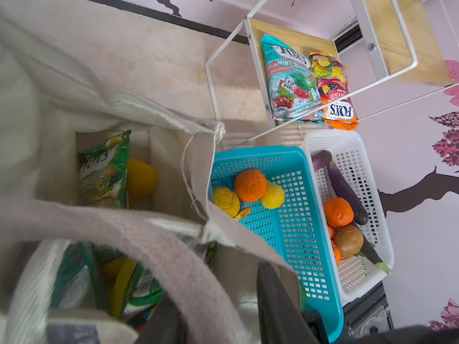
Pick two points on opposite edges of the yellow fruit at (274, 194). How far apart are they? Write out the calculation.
Actual size ≈ 5.4 cm
Endpoints: (269, 208), (278, 184)
Apparent size = √((278 − 269)² + (208 − 184)²) = 26 px
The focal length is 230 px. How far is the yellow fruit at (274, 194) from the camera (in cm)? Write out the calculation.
Depth = focal length × actual size ÷ apparent size = 230 × 5.4 ÷ 26 = 47.8 cm
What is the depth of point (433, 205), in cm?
60.7
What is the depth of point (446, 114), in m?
0.576
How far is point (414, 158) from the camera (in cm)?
63.6
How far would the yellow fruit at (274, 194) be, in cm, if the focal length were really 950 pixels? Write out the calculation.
Depth = focal length × actual size ÷ apparent size = 950 × 5.4 ÷ 26 = 197.3 cm
